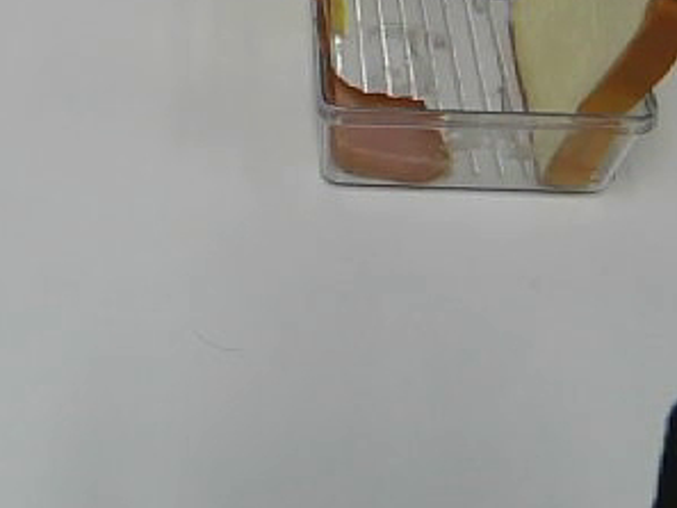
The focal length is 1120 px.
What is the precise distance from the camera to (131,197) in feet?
1.509

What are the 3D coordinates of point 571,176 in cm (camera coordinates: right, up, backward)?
(9.5, 3.2, -48.0)

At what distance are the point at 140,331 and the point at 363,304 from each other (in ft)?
0.286

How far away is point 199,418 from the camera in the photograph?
0.401 m

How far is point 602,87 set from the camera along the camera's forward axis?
0.450 meters

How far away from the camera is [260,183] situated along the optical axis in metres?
0.474

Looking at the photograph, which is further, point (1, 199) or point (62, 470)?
point (1, 199)

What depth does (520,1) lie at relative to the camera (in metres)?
0.544

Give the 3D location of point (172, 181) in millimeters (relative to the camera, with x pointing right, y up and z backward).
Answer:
(-70, 31, -469)

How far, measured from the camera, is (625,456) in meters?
0.415

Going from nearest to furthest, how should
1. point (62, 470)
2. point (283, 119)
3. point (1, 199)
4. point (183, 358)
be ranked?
1. point (62, 470)
2. point (183, 358)
3. point (1, 199)
4. point (283, 119)

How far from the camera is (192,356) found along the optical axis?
0.416 metres

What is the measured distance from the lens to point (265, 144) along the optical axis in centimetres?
48.9

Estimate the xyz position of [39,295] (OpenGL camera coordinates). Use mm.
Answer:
(-114, -16, -424)

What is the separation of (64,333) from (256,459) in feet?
0.284

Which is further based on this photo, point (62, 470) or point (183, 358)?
point (183, 358)

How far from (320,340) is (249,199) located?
7.4cm

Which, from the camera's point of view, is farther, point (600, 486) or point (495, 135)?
point (495, 135)

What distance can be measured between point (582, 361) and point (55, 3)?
11.51 inches

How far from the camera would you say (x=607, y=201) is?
49.2cm

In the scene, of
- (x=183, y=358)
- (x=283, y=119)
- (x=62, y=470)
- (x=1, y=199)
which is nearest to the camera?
(x=62, y=470)

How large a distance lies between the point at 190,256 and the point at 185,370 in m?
0.053

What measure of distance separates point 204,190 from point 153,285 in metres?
0.054
